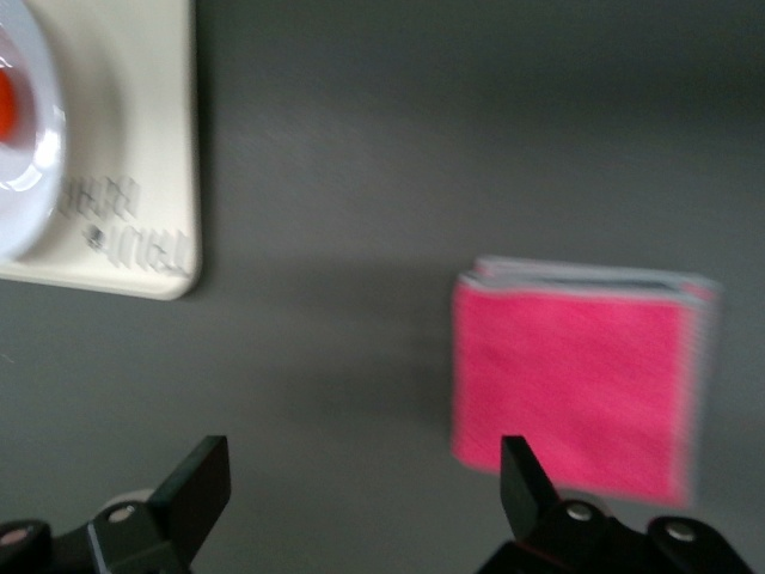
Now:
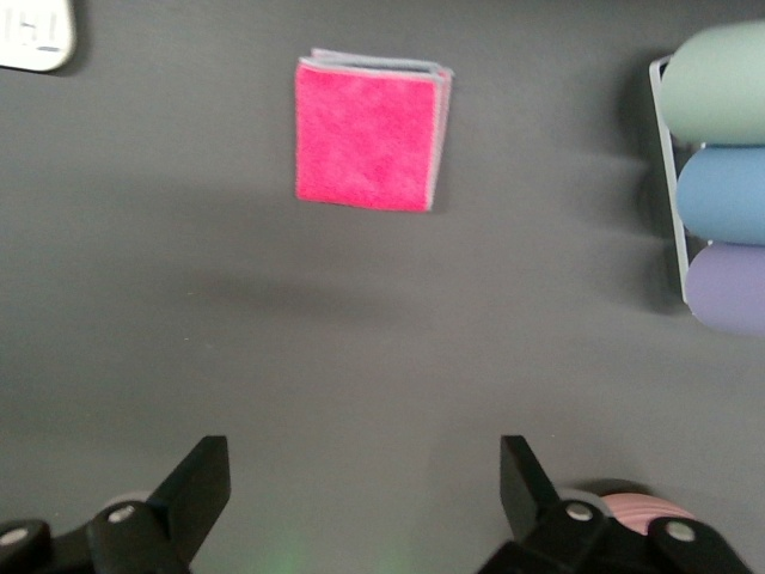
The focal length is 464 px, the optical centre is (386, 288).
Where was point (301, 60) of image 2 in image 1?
[463, 278]
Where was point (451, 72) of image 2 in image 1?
[710, 285]
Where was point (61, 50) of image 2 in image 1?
[188, 276]
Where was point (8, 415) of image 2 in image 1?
out of view
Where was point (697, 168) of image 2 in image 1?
out of view
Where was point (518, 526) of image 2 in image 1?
on the gripper
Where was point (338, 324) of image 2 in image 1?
out of view
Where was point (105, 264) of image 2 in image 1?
hidden
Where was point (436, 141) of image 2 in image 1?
[687, 392]
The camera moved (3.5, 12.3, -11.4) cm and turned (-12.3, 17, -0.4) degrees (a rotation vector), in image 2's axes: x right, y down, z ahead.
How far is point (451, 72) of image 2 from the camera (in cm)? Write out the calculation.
In image 1: (710, 285)
Lens distortion: small
With the camera's turn undone = (710, 285) rotated by (12.3, -17, 0.4) degrees = (541, 192)
Parallax in y = 192 - 72 = 120 px
Pixels from centre = 192 - 288 = -96 px
Depth = (focal length · move down - pixels from centre · move ahead) / parallax = (464 · 12.3 - (-96) · (-11.4)) / 120 = (5707.2 - 1094.4) / 120 = 4612.8 / 120 = 38.4 cm
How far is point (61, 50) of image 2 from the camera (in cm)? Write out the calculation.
In image 1: (188, 276)
Lens distortion: small
With the camera's turn undone = (188, 276) rotated by (12.3, -17, 0.4) degrees = (-16, 158)
Parallax in y = 158 - 50 = 108 px
Pixels from centre = 158 - 288 = -130 px
Depth = (focal length · move down - pixels from centre · move ahead) / parallax = (464 · 12.3 - (-130) · (-11.4)) / 108 = (5707.2 - 1482) / 108 = 4225.2 / 108 = 39.1 cm
